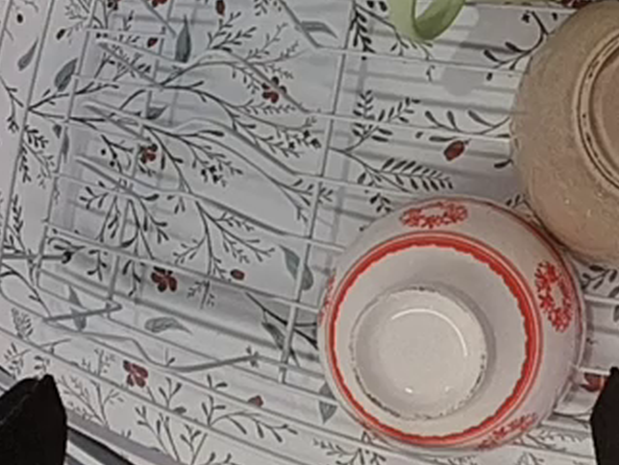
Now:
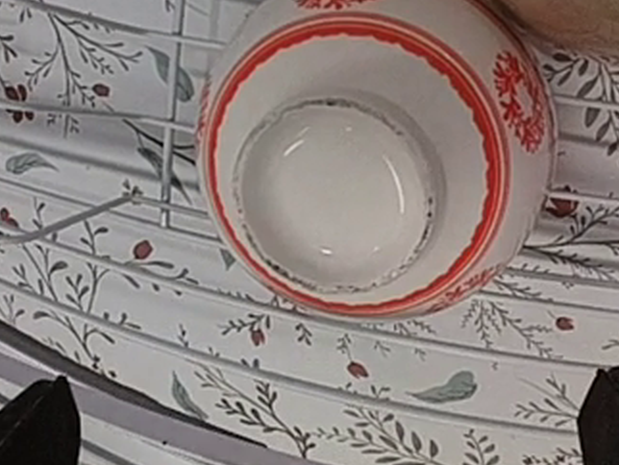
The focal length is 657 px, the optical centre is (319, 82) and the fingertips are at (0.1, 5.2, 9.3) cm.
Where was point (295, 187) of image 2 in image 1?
[392, 344]
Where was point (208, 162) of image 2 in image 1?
[329, 327]
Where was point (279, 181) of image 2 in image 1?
[382, 340]
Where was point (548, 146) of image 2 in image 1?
[576, 332]
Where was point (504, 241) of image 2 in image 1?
[539, 395]
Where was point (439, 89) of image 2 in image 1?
[495, 284]
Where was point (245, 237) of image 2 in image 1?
[352, 378]
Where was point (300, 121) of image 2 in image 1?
[400, 300]
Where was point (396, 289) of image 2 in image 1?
[457, 422]
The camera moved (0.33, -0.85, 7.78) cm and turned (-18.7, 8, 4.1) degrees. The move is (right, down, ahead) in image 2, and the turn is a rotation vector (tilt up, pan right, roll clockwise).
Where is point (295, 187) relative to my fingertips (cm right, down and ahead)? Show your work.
Match in image 1: (392, 344)
Lens distortion: too large to triangulate
Estimated depth ≈ 15.3 cm
Right of the camera = (x - centre x) · depth / focal length = (295 - 319) · 15.3 / 657 = -0.6 cm
Down from the camera = (y - centre y) · depth / focal length = (187 - 82) · 15.3 / 657 = 2.4 cm
From the fingertips = (right, down, depth) - fingertips = (-0.6, 2.4, 15.3) - (0.1, 5.2, 9.3) = (-0.7, -2.8, 6.0) cm
Is that point where the fingertips would close? no
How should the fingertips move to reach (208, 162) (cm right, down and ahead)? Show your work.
Match in image 1: (329, 327)
Lens distortion: too large to triangulate
Estimated depth ≈ 17.6 cm
Right of the camera = (x - centre x) · depth / focal length = (208 - 319) · 17.6 / 657 = -3.0 cm
Down from the camera = (y - centre y) · depth / focal length = (162 - 82) · 17.6 / 657 = 2.1 cm
From the fingertips = (right, down, depth) - fingertips = (-3.0, 2.1, 17.6) - (0.1, 5.2, 9.3) = (-3.1, -3.1, 8.3) cm
Is that point where the fingertips would close? no
